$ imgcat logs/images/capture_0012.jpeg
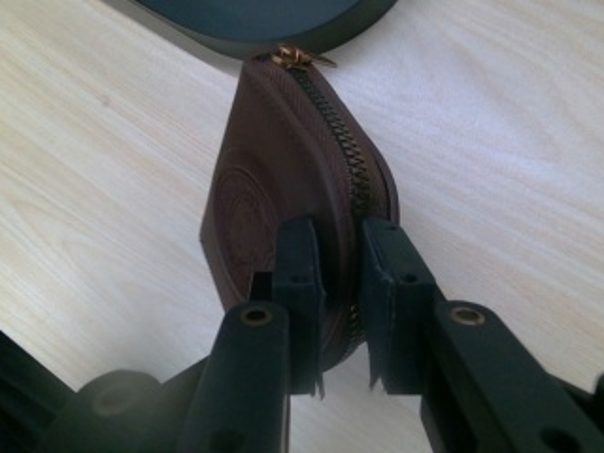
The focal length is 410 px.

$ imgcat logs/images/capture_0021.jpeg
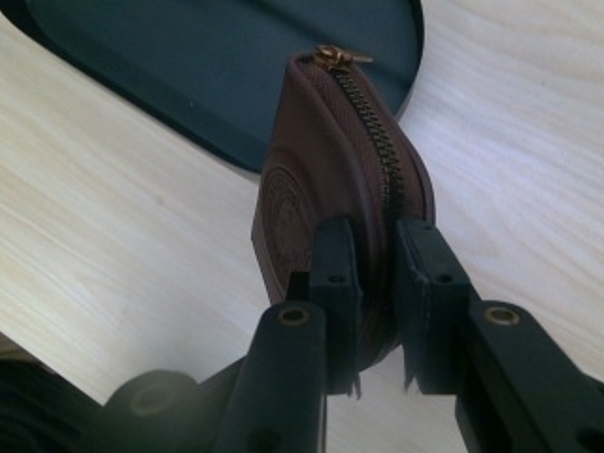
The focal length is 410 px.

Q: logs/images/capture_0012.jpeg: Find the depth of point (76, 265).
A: About 22.7 centimeters from the camera.
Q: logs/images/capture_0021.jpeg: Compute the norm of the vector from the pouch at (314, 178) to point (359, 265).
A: roughly 3.8 centimeters
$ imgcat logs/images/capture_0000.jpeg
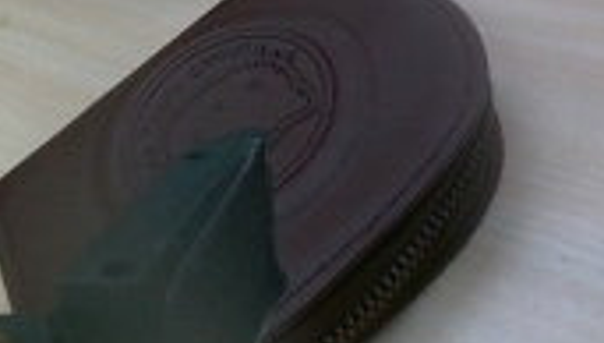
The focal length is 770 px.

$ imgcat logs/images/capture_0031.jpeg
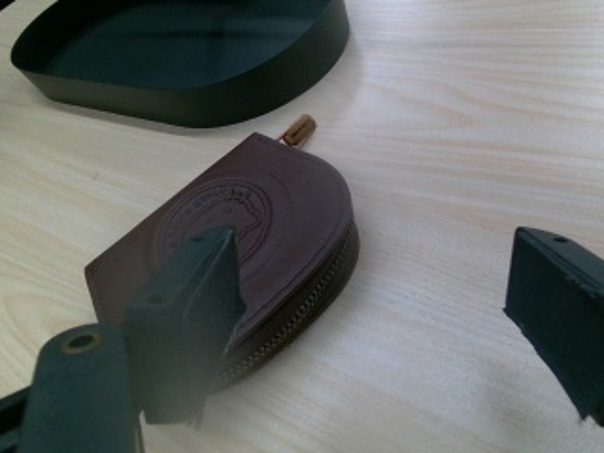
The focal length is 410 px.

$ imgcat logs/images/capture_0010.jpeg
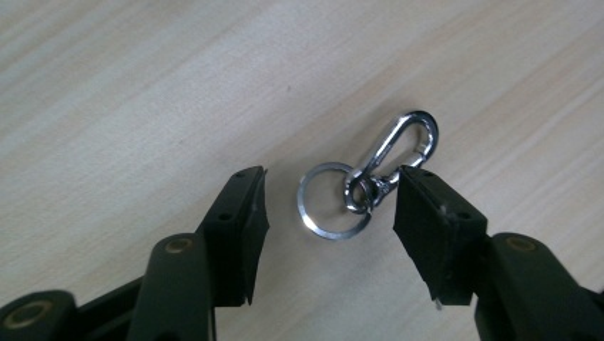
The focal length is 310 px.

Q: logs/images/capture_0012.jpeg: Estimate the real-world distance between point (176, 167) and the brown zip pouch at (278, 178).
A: Around 9.7 centimeters, point to point.
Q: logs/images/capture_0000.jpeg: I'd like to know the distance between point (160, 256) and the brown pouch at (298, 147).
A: Best guess: 8.6 centimeters.
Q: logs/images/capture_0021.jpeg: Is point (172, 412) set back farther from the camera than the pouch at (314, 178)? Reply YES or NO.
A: NO.
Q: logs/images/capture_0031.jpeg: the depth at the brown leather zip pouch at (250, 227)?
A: About 16.4 centimeters from the camera.
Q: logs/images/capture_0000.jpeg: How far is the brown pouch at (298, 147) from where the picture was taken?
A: Maybe 15.8 centimeters.
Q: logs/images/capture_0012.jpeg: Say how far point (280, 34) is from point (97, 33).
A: Around 11.3 centimeters.
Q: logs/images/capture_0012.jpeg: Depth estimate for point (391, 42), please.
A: I'd estimate 18.5 centimeters.
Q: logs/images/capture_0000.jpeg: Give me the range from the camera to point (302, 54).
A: Roughly 17.0 centimeters from the viewpoint.
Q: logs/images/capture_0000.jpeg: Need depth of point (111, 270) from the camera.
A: Looks like 7.3 centimeters.
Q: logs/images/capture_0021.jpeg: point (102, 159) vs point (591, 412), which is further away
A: Farther: point (102, 159)
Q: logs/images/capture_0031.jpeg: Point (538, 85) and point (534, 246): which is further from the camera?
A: Looks like point (538, 85).
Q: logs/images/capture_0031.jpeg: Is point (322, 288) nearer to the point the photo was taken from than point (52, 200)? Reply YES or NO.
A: YES.
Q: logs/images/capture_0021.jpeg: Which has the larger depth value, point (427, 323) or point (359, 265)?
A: It would be point (359, 265).
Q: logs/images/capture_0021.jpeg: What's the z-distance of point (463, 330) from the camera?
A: About 7.3 centimeters from the camera.
